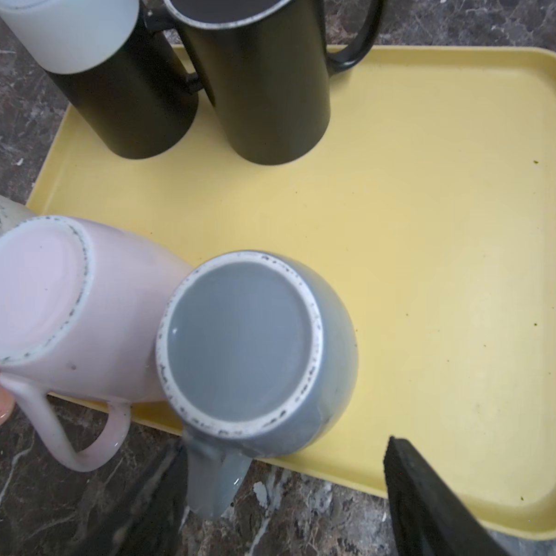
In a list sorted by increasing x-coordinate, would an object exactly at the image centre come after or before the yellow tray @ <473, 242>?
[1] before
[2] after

[1]

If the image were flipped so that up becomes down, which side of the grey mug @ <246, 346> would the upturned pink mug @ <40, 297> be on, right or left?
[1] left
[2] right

[1]

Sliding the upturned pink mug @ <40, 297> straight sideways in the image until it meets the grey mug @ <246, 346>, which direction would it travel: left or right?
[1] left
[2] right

[2]

